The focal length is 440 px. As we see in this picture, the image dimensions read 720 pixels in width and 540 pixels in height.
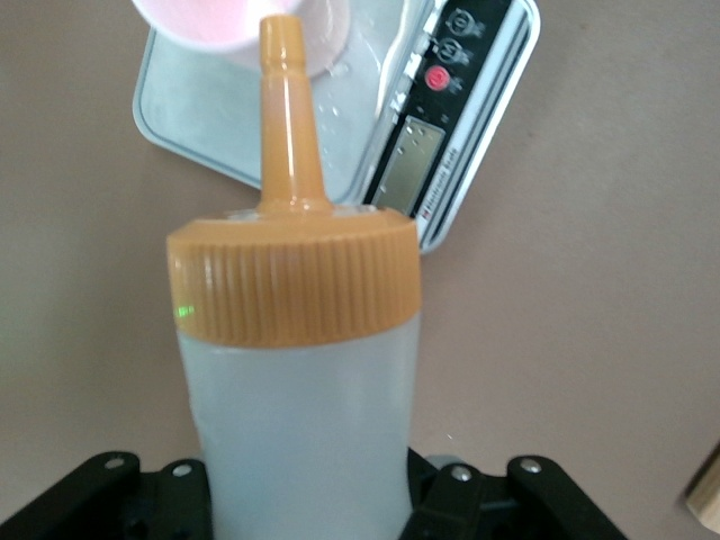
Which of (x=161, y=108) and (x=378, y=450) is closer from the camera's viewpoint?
(x=378, y=450)

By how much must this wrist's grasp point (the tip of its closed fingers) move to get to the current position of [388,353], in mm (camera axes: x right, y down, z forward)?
(27, -9, 107)

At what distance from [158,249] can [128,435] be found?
160 millimetres

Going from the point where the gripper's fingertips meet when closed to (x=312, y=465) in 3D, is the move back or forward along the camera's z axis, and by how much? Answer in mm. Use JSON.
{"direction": "back", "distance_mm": 74}

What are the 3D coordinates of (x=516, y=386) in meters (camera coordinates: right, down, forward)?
(0.098, 0.073, 0.275)

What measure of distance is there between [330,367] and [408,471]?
0.161ft

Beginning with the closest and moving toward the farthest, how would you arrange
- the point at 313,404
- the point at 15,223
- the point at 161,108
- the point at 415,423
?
the point at 313,404 → the point at 161,108 → the point at 415,423 → the point at 15,223

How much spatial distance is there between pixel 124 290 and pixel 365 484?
0.293 m

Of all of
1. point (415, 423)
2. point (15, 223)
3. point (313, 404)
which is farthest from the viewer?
point (15, 223)

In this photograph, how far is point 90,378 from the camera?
34.8 cm

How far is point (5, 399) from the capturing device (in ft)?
1.222

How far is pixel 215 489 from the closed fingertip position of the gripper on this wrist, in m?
0.071

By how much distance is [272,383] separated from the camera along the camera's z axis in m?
0.085

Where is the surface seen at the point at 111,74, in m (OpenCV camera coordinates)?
(-0.171, -0.135, 0.294)

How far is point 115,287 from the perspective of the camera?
32.6 cm

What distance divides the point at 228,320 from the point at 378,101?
181mm

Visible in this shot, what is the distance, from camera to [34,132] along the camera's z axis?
1.036 ft

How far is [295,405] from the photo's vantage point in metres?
0.087

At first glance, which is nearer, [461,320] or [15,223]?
[461,320]

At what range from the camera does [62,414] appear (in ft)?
1.187

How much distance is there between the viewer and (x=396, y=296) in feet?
0.786

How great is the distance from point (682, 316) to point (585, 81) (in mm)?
144

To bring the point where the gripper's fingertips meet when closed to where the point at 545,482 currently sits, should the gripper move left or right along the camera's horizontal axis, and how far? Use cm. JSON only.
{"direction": "right", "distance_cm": 5.2}

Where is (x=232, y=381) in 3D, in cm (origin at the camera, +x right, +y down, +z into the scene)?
(-2.6, 2.2, 8.6)

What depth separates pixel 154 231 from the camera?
0.310 meters

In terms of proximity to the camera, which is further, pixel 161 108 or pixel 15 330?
pixel 15 330
